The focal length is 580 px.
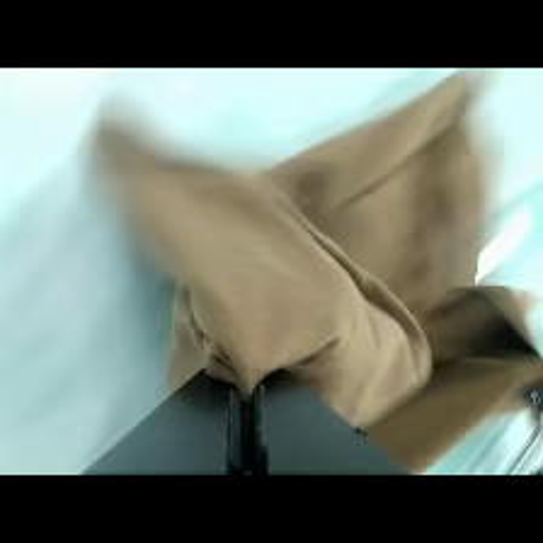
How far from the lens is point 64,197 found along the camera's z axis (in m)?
0.28

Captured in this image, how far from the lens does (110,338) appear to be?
305mm

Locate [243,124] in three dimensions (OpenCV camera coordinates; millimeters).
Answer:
(-6, -92, 343)

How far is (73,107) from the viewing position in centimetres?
28.0

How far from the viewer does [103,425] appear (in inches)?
12.06

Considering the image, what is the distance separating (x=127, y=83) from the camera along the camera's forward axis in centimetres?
29.5

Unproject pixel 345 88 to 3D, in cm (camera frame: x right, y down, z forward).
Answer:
(6.3, -13.2, 39.9)

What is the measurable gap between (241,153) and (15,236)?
5.44 inches

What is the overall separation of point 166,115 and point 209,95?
0.105 feet

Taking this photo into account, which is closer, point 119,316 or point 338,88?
point 119,316

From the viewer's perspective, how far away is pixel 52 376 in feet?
0.94

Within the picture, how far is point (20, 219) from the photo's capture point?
10.57 inches

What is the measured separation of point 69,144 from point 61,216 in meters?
0.04

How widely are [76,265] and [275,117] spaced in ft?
0.51

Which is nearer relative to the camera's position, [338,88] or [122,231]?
[122,231]

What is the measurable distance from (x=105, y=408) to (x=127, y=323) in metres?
0.05

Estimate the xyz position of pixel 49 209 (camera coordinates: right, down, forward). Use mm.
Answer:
(-96, -34, 276)

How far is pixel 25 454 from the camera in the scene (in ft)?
0.93

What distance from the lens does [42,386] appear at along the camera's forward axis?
0.937 ft

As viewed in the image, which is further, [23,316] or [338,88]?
[338,88]

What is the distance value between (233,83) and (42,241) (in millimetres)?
144
